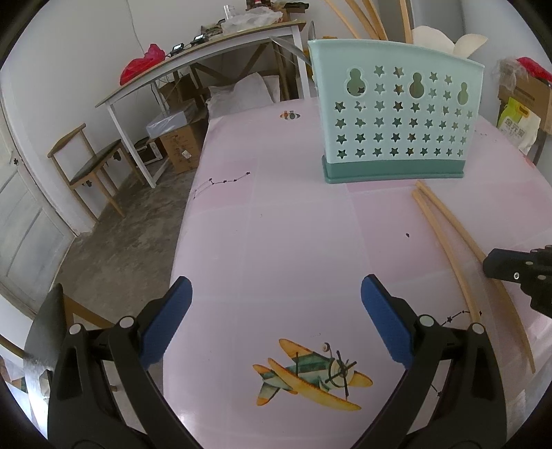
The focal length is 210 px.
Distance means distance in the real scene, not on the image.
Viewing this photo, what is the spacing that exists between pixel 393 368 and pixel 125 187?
199.3 centimetres

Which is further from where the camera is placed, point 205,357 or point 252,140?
point 252,140

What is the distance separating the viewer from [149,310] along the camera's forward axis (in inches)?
2.77

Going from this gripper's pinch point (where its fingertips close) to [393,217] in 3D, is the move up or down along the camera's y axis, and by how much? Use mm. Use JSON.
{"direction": "up", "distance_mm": 37}

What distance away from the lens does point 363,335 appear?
115 mm

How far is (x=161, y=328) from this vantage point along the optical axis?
0.069 meters

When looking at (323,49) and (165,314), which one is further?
(323,49)

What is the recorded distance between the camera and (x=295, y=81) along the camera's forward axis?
151.2 cm

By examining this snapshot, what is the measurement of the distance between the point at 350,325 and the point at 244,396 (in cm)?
8.6

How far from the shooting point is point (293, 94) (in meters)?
1.573

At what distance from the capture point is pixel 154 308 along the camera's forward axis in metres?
0.072

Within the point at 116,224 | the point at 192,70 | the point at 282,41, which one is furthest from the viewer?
the point at 192,70

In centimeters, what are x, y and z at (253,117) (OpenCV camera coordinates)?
(-5.2, -22.0, 42.2)

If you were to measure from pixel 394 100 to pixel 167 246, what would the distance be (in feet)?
3.272

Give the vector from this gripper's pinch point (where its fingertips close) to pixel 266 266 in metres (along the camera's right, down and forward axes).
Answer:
(-0.009, 0.003, 0.038)

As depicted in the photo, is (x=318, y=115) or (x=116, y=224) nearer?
(x=318, y=115)

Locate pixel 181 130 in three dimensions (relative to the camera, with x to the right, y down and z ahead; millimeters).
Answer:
(-599, -552, 1137)

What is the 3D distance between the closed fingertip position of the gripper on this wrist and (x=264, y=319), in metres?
0.038

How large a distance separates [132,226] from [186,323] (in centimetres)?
121.0

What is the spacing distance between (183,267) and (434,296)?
21.6 centimetres

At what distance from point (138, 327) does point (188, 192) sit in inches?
47.72

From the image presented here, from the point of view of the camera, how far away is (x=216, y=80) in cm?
170.8

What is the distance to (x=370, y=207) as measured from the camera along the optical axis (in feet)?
0.624

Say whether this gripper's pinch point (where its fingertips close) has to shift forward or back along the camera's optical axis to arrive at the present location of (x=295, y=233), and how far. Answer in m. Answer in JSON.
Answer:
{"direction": "forward", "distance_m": 0.055}

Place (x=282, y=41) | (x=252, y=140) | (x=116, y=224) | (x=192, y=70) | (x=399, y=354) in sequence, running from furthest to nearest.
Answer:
(x=192, y=70) > (x=116, y=224) > (x=252, y=140) > (x=282, y=41) > (x=399, y=354)

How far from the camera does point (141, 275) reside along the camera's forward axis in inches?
31.43

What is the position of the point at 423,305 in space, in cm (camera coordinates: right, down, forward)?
(10.6, 6.2, 11.6)
